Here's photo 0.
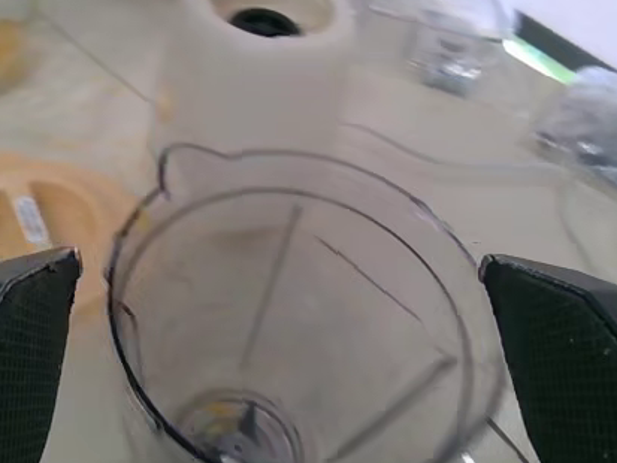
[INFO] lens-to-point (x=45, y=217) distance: 14.1in.
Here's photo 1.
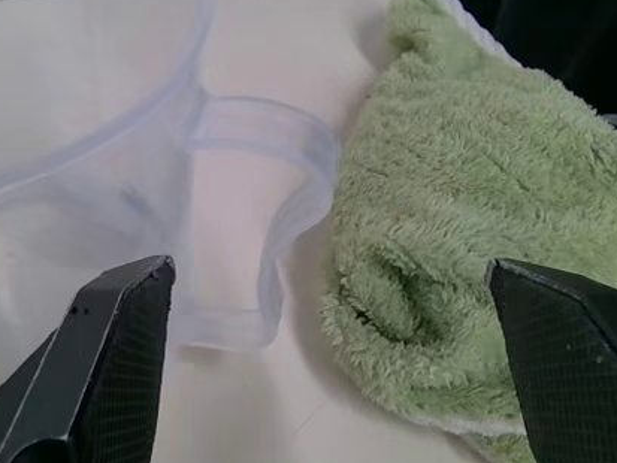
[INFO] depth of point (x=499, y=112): 7.5in.
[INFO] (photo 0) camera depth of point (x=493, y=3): 25.0in.
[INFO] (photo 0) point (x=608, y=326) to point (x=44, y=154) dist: 16.3in.
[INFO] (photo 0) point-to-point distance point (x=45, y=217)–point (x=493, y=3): 19.9in.
